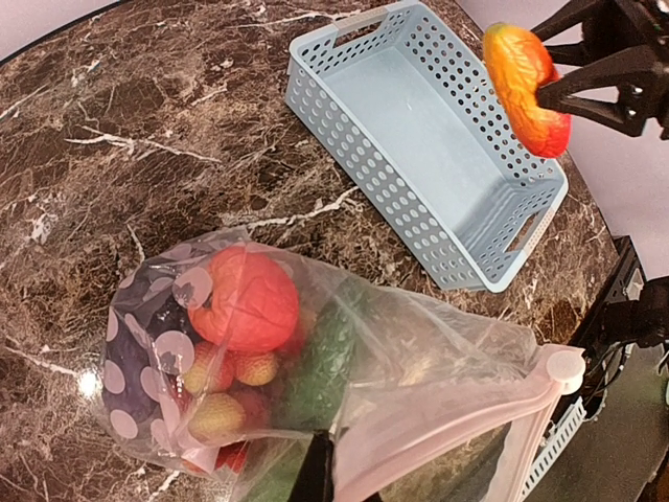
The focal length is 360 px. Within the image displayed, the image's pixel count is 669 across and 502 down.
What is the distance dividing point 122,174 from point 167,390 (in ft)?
0.693

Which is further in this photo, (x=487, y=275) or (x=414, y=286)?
(x=414, y=286)

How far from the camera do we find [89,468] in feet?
0.773

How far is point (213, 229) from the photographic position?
317 millimetres

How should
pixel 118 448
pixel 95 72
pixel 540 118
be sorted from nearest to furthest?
pixel 540 118
pixel 118 448
pixel 95 72

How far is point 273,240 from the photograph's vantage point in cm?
32.9

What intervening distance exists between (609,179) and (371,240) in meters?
0.530

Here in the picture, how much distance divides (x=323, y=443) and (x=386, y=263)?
28.8cm

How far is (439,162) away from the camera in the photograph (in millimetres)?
402

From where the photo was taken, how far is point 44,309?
0.833 feet

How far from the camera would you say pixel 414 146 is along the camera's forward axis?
1.301ft

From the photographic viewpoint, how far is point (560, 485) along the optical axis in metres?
0.369

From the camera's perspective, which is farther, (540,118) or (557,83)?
(540,118)

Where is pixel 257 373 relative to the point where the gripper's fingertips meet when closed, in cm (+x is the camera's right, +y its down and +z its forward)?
(-4.4, 2.1, 11.8)

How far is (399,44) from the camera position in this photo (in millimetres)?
414

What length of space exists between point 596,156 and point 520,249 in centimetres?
41.4

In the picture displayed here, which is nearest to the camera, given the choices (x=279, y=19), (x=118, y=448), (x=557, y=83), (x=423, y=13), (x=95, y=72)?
(x=557, y=83)

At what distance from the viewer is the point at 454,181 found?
404 mm

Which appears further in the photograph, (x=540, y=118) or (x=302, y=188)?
(x=302, y=188)

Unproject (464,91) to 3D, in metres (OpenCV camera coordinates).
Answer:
(0.174, -0.202, 0.396)

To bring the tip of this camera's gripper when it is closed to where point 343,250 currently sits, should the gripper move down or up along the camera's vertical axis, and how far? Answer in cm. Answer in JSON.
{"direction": "up", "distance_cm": 5.6}

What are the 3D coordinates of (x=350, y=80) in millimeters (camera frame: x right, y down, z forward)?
(30, -203, 390)

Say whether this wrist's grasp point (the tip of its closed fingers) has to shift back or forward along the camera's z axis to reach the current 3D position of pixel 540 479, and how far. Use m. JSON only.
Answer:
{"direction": "back", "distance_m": 0.033}

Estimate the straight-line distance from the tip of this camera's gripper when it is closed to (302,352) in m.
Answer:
0.129

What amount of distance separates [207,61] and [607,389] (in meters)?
0.739

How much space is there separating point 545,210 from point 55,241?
0.498 meters

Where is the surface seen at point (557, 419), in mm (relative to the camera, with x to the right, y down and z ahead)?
(321, 231, 386)
